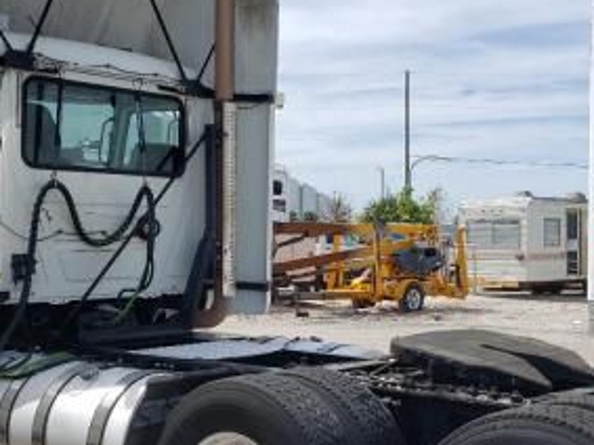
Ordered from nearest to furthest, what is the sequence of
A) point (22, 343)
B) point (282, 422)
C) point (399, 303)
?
1. point (282, 422)
2. point (22, 343)
3. point (399, 303)

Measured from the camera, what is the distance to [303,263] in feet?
74.0

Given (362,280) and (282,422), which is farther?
(362,280)

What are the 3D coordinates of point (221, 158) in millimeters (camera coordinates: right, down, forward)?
(-479, -406, 7006)

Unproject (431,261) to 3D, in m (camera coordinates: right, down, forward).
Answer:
(3.00, 0.87, 24.18)

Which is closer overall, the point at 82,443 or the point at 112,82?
the point at 82,443

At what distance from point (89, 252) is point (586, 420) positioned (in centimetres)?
380

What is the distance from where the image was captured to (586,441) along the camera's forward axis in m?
3.44

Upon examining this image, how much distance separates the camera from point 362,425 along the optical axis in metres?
4.32

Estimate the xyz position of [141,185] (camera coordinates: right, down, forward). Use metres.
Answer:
(-0.96, -0.23, 6.83)

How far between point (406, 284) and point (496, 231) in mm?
7265

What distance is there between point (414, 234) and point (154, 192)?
18.1 meters

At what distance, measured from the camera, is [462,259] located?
2584 cm

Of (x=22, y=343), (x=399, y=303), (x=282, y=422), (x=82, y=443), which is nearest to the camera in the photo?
(x=282, y=422)

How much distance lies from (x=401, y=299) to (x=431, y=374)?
740 inches

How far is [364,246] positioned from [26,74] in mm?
17717

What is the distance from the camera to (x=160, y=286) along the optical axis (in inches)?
276

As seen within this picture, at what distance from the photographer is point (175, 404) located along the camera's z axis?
506cm

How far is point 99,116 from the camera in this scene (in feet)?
21.9

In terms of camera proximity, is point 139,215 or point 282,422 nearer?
point 282,422

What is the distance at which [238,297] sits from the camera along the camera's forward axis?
23.5 ft

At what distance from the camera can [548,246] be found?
2998cm

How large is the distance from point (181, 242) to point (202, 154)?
0.59 metres
